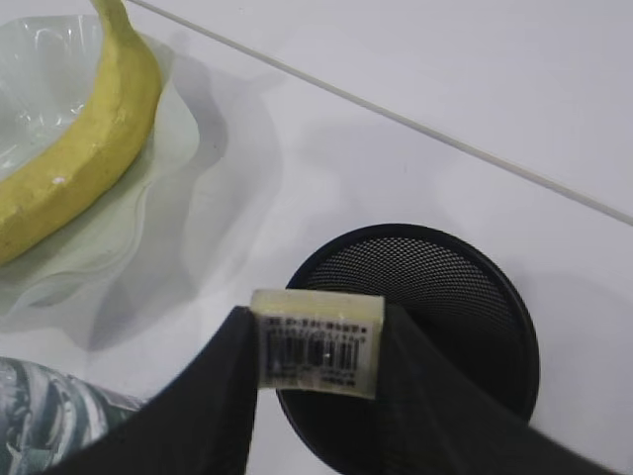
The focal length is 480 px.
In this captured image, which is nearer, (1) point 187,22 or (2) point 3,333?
(2) point 3,333

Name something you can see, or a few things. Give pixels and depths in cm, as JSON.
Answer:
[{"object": "pen holder", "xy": [475, 308], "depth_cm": 18.7}]

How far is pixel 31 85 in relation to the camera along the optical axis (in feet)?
1.12

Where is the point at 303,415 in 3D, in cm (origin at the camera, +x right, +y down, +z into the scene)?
(-0.5, 6.1, 15.0)

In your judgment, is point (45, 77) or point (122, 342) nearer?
point (122, 342)

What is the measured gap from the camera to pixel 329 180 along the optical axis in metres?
0.31

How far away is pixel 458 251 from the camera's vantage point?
0.17m

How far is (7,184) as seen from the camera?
286mm

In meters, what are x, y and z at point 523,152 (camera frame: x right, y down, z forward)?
(0.126, -0.040, 0.300)

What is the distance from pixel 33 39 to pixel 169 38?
3.89 inches

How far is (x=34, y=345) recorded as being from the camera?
0.28 m

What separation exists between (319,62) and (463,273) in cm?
23.2

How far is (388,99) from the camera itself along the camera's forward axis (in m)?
0.33

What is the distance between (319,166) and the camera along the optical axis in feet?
1.03

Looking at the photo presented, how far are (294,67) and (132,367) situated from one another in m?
0.23

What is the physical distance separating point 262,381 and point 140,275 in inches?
8.04

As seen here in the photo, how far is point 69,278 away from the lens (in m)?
0.25

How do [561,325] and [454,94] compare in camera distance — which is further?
[454,94]
